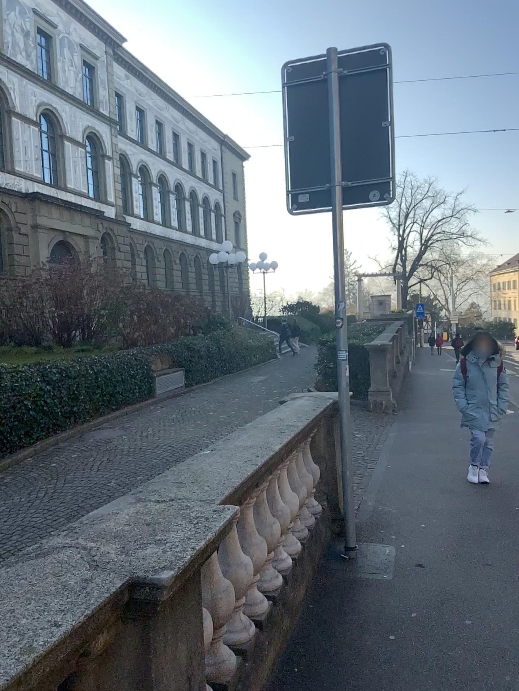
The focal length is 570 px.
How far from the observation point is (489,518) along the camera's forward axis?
4660 millimetres

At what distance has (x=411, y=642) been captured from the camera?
2.88 meters

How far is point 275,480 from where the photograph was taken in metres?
3.06

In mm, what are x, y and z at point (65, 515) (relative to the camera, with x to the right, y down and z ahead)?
(-546, 502, 1622)

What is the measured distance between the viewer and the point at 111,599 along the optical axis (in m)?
1.17

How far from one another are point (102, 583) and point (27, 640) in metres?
0.21

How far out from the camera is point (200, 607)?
5.78ft

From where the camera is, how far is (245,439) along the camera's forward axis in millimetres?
2684

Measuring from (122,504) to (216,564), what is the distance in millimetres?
712

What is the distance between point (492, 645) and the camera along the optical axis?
9.36ft

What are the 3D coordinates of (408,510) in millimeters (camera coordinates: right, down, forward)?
(1262, 1453, 4840)

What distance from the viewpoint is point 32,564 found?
1.27 meters

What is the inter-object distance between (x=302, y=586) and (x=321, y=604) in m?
0.19

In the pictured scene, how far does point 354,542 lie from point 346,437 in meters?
0.78

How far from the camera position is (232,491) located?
1.96 m

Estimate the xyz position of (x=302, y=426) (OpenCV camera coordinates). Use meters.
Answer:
(0.24, 0.49, 3.16)
